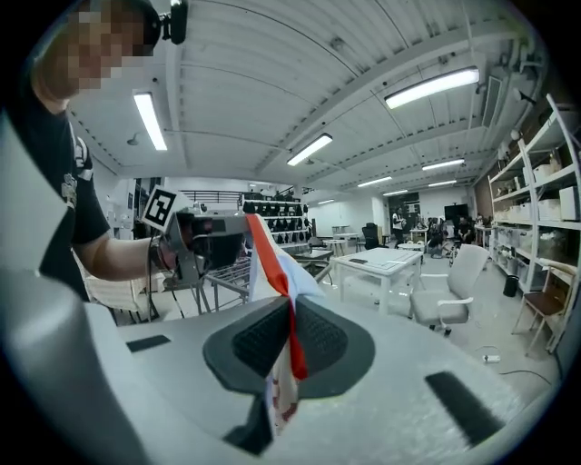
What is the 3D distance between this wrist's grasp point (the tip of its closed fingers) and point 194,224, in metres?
0.171

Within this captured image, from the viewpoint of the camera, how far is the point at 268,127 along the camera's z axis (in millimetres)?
2109

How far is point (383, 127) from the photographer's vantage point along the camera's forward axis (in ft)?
6.561

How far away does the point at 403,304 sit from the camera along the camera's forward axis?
1.415 m

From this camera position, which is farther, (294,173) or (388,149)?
(294,173)

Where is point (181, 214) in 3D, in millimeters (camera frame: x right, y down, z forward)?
(-165, -19, 170)

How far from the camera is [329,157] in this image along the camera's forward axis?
340.5 cm

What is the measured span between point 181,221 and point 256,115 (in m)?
2.426

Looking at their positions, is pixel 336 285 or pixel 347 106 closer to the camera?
pixel 347 106

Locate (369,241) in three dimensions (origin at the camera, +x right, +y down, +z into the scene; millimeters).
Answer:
(2190, 390, 3597)

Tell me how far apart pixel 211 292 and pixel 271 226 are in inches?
84.25

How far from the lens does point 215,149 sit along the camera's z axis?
8.246ft

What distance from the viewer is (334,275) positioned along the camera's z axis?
2.916 m

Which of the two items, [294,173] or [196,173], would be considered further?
[294,173]

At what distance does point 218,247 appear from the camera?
0.213 m

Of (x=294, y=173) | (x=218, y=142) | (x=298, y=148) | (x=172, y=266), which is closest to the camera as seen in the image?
(x=172, y=266)

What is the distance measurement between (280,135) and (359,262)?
2.602 meters

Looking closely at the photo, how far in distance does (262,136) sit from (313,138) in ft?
3.391

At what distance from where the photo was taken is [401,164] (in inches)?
138.14

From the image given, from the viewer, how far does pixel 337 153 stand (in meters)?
3.205

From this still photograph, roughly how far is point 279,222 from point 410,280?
3.362 meters

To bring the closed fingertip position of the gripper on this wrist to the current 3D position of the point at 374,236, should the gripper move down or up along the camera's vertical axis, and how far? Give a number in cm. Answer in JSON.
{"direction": "down", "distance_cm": 21.0}

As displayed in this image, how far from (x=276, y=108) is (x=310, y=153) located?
1061 mm

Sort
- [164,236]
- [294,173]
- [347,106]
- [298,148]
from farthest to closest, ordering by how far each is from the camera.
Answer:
1. [294,173]
2. [298,148]
3. [347,106]
4. [164,236]

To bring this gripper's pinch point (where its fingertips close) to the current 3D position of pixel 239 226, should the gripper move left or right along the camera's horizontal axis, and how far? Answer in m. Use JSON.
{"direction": "left", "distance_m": 0.074}

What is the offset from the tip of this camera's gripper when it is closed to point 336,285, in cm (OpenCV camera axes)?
(84.0, 104.9, 230.1)

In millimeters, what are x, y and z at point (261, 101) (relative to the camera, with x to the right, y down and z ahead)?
(-432, -1791, 1504)
